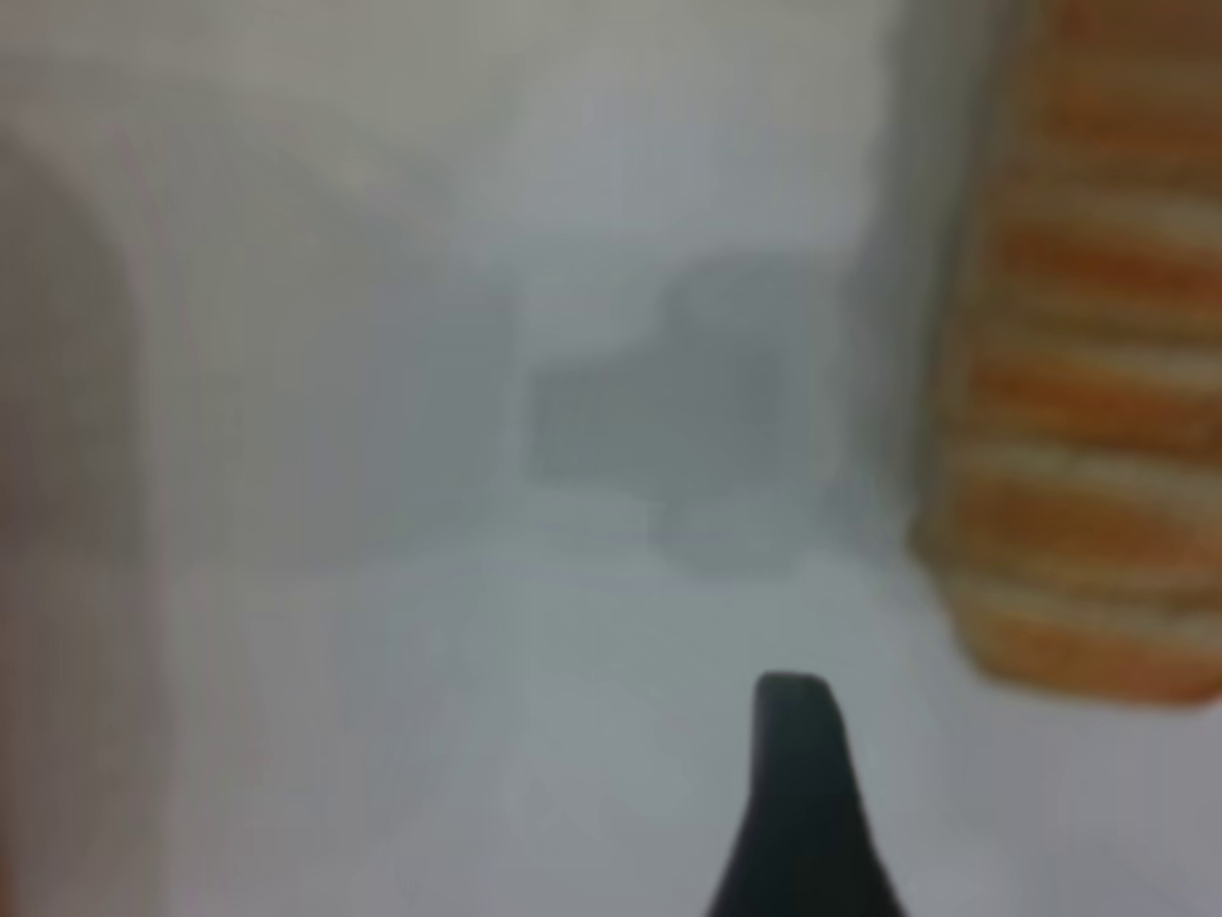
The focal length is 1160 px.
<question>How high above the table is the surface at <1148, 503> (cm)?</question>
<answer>Approximately 3.6 cm.</answer>
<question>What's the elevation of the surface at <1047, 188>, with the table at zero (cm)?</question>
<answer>Approximately 2.6 cm.</answer>
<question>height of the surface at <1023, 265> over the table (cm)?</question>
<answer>Approximately 2.6 cm.</answer>
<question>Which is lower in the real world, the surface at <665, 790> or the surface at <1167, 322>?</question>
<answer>The surface at <665, 790>.</answer>
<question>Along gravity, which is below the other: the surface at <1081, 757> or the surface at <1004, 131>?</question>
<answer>The surface at <1081, 757>.</answer>
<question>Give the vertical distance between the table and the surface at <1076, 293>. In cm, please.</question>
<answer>Approximately 3.1 cm.</answer>
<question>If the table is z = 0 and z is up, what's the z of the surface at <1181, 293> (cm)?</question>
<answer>Approximately 3.5 cm.</answer>
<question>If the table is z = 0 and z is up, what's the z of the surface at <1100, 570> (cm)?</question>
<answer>Approximately 3.5 cm.</answer>
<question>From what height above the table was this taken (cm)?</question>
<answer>Approximately 19.5 cm.</answer>
